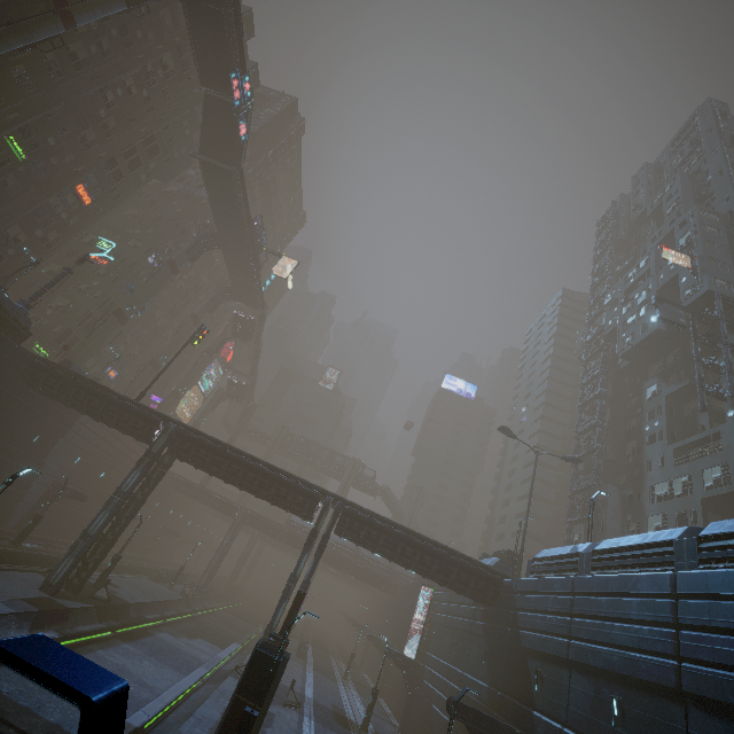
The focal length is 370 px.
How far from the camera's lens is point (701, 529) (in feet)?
47.4

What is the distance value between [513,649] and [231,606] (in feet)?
178

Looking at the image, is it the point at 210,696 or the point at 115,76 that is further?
the point at 115,76

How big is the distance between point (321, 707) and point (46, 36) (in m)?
51.3

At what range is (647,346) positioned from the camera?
41.9m

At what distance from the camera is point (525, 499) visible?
195 ft

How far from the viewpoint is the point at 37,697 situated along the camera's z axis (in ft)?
47.7

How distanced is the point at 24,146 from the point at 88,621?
37758mm

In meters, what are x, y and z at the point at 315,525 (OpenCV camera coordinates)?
(-3.61, 11.23, 25.94)

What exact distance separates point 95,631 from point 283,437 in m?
53.5

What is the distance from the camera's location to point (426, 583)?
42625 millimetres

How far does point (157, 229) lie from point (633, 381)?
6577cm

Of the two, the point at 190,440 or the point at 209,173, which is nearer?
the point at 190,440

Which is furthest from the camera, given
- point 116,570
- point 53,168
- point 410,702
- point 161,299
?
point 161,299

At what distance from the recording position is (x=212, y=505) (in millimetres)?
57531

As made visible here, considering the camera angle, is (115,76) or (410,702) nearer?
(410,702)

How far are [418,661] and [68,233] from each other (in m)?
56.2

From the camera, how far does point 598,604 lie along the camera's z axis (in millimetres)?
16266

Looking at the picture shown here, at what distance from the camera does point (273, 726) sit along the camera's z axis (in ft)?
63.8

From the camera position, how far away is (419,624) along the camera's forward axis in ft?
125

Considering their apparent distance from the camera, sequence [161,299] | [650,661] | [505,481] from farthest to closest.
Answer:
[505,481], [161,299], [650,661]

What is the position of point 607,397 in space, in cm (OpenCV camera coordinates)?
(3024, 382, 4619)

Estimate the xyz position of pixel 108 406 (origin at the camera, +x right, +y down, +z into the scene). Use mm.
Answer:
(-19720, 3017, 27984)
